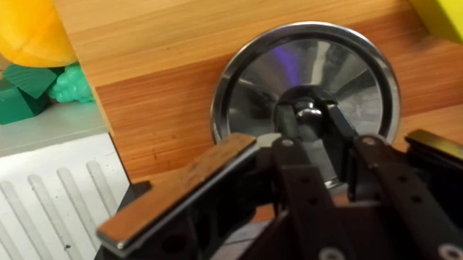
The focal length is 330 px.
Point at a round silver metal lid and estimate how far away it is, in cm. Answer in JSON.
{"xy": [307, 53], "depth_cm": 16.8}
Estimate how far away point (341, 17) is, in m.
0.168
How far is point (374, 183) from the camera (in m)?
0.099
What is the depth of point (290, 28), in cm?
16.3
